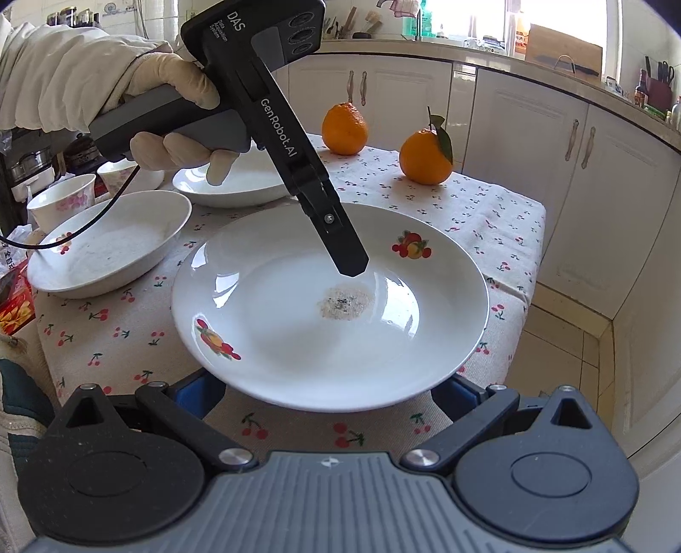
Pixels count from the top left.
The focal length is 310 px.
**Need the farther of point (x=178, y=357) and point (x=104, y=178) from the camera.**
point (x=104, y=178)

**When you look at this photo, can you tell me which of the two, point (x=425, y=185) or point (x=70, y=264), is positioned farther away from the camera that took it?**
point (x=425, y=185)

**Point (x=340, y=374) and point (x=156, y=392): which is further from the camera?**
point (x=340, y=374)

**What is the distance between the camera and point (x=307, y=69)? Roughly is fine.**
1127 mm

